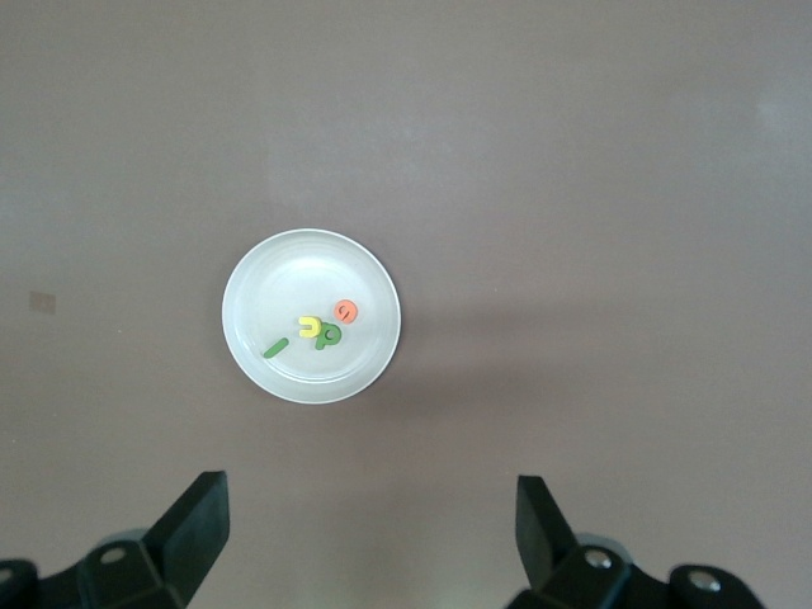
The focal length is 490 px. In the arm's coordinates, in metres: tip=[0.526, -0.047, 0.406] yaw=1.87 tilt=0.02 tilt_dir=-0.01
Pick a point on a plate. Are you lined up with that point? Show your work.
Plate: pixel (260, 273)
Going straight down, the gripper lands at: (398, 312)
Offset right in the picture ≈ -0.156 m
Offset up in the picture ≈ 0.044 m
Picture right, in the arm's axes = (cos(yaw), sin(yaw)) = (cos(1.87), sin(1.87)) = (-0.295, 0.956)
Picture up, in the arm's axes = (-sin(yaw), cos(yaw)) = (-0.956, -0.295)
Move = offset right × picture right + offset up × picture up = -0.156 × (-0.295, 0.956) + 0.044 × (-0.956, -0.295) = (0.004, -0.162) m
Goal = tip + move = (0.526, -0.047) + (0.004, -0.162) = (0.530, -0.209) m
Distance to move = √(0.004² + (-0.162)²) = 0.162 m
Lined up (within 0.02 m)? 0.162 ≥ 0.02, so no
